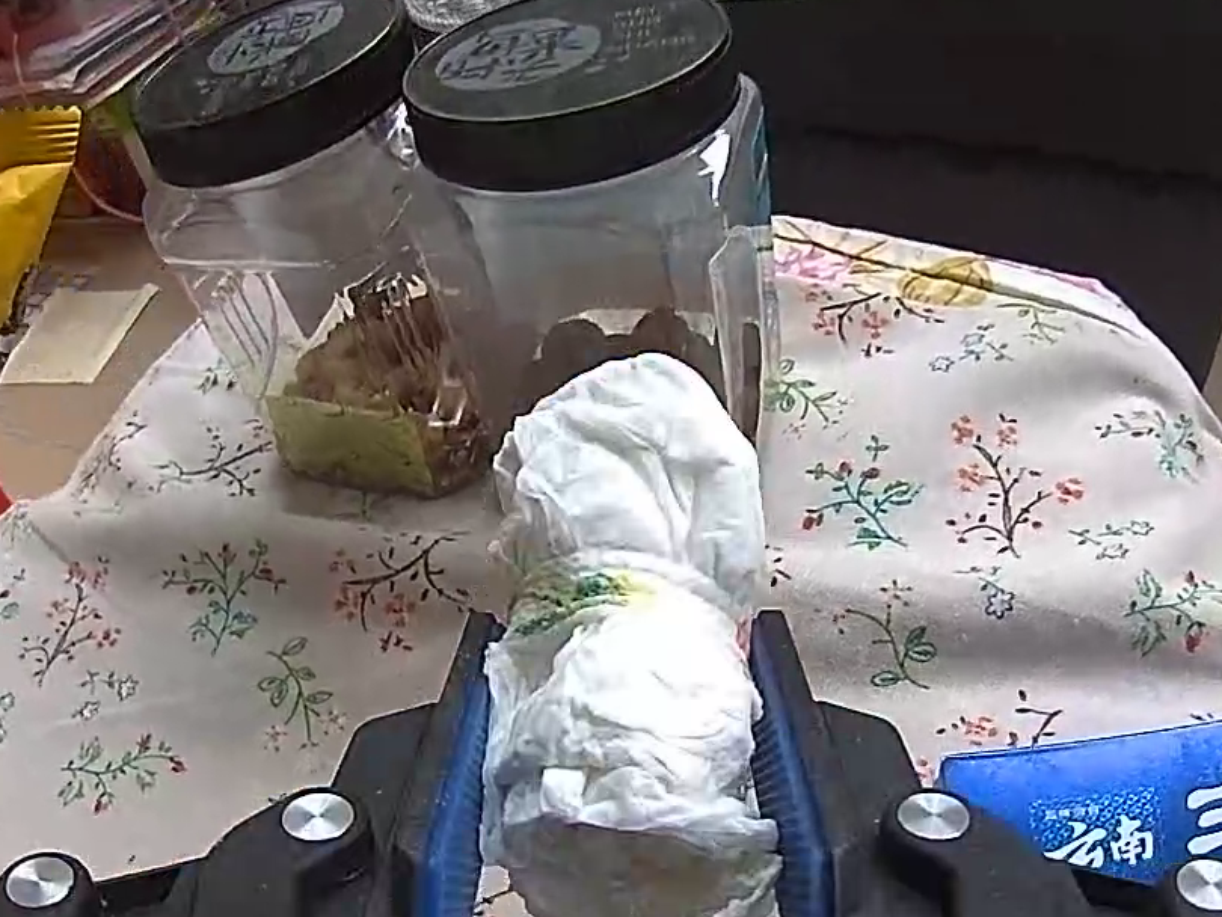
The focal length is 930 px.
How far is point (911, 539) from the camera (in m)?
0.293
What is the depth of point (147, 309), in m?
0.957
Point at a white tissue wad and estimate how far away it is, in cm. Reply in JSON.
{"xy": [617, 815], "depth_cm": 8.3}
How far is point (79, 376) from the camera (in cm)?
88.9
